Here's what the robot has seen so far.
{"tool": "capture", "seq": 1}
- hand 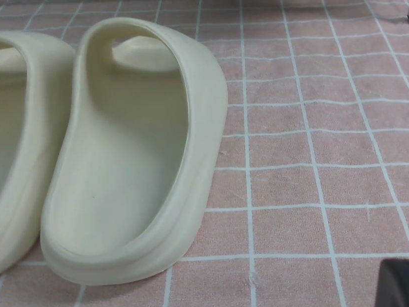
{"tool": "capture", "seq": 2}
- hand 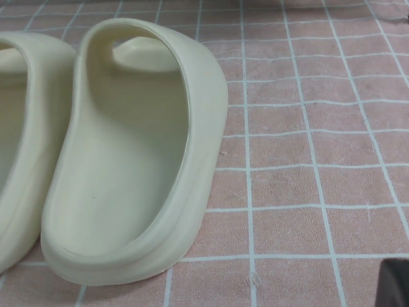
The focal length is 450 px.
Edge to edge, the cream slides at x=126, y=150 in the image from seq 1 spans 3.9 inches.
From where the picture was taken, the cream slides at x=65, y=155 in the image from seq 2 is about 11.3 inches away.
